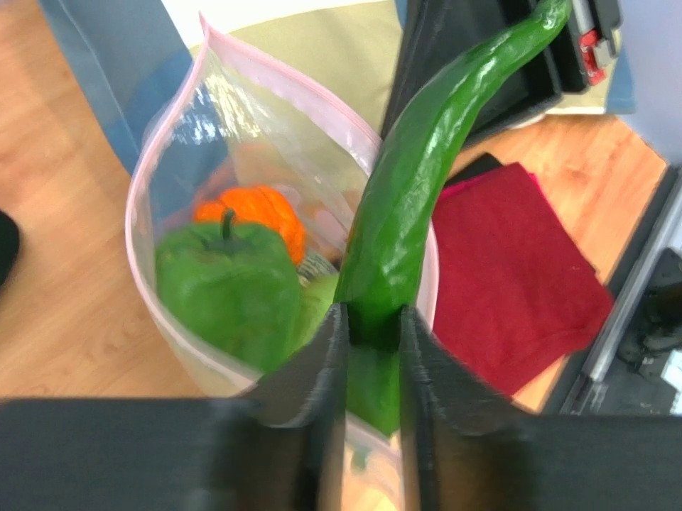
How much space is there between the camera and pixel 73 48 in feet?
1.332

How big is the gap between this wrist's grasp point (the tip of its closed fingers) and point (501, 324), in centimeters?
36.5

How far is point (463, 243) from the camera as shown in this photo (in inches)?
19.21

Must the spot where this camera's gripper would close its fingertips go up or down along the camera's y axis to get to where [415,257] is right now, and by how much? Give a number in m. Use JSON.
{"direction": "up", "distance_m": 0.020}

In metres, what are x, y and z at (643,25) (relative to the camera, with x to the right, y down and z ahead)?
(0.432, -0.330, 0.622)

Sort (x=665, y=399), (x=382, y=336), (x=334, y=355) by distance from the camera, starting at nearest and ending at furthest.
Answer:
(x=334, y=355) → (x=382, y=336) → (x=665, y=399)

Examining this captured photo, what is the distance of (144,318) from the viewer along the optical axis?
1.410ft

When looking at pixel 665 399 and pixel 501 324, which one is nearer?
pixel 501 324

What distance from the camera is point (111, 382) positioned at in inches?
16.05

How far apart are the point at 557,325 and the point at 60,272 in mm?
499

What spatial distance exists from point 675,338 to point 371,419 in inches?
22.93

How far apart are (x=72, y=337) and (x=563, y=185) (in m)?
0.596

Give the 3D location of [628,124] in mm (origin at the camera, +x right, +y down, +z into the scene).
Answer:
(466, -213, 709)

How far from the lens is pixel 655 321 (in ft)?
1.825

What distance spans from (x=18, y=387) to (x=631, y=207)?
74.5 centimetres

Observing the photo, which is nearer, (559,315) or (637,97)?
(559,315)

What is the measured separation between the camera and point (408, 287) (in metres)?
0.138

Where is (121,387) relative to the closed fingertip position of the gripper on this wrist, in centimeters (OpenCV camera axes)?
(-19.9, 9.3, 25.9)

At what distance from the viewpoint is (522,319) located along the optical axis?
0.484m

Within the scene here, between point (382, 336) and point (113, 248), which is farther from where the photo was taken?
point (113, 248)

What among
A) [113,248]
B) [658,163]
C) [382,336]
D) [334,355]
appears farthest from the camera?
[658,163]

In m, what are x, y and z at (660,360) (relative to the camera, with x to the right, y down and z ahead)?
(0.408, 0.134, 0.551)

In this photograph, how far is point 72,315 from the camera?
1.367 feet

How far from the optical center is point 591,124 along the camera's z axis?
2.183 ft

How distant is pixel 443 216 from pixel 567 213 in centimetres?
22.4

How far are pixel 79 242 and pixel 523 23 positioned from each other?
42.0 cm

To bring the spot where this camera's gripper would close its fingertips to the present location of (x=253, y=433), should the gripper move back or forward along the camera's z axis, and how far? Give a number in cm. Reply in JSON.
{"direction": "back", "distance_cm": 10.9}
